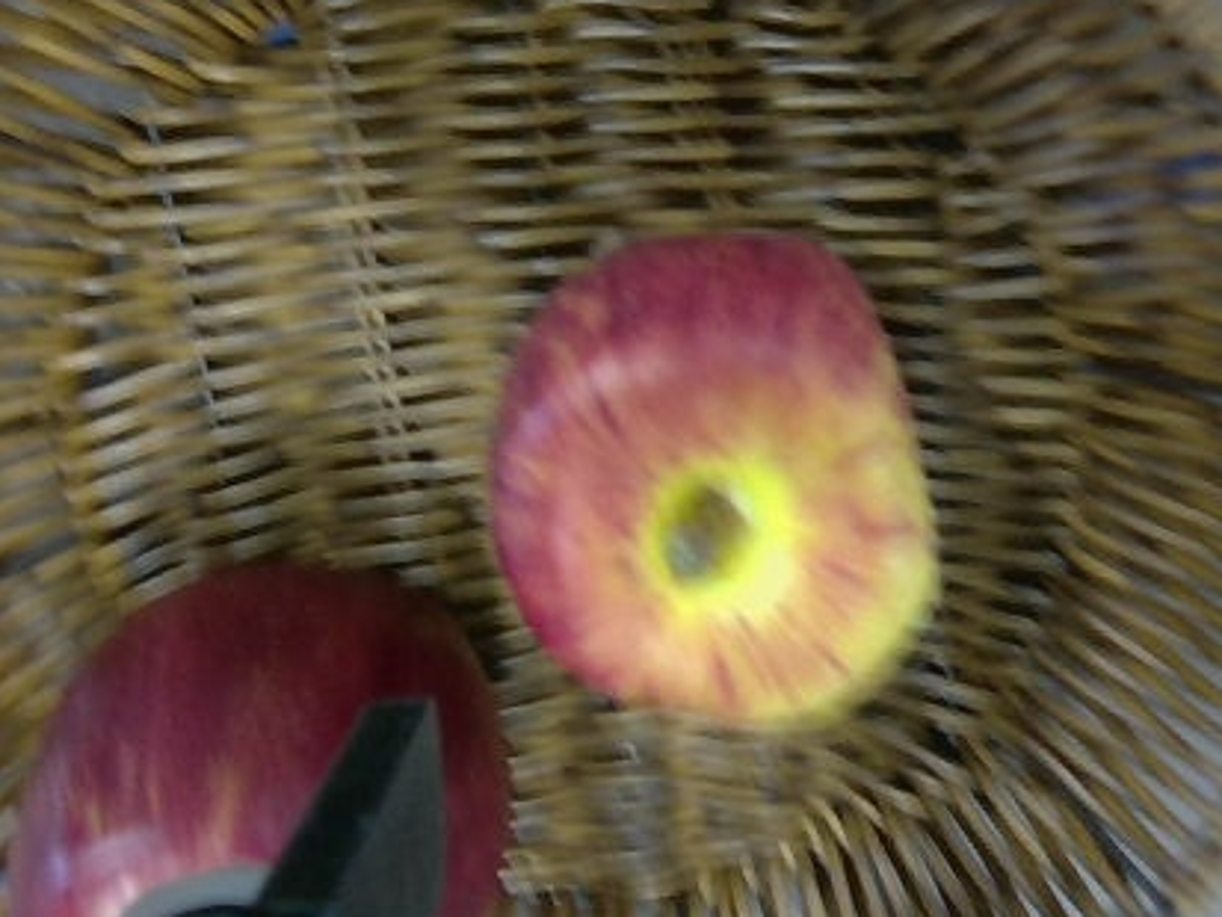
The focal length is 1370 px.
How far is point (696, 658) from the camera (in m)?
0.19
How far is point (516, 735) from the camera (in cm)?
25.9
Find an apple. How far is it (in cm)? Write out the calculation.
Position in the image: (711, 504)
Endpoints: (684, 237), (732, 722)
Size in pixels = sqrt((732 - 684)^2 + (722 - 237)^2) = 487 px
Actual size: about 6.8 cm
Depth = focal length * actual size / size in pixels = 1370 * 6.8 / 487 = 19.1 cm
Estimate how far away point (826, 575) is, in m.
0.18
